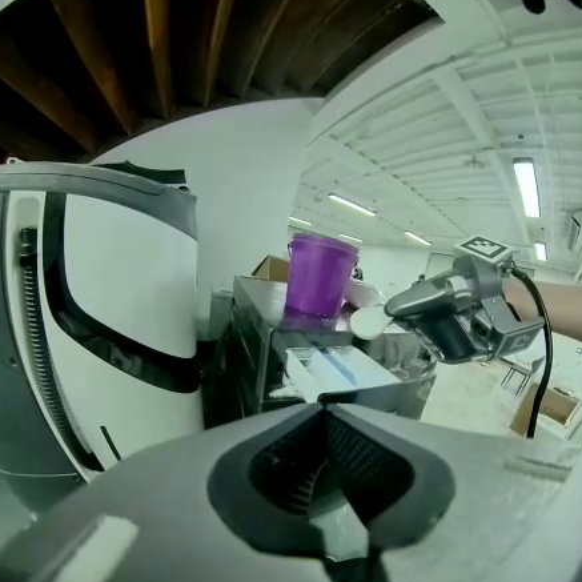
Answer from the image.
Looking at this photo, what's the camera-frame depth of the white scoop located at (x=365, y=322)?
25.0 centimeters

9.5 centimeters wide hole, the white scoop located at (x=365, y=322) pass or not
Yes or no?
yes

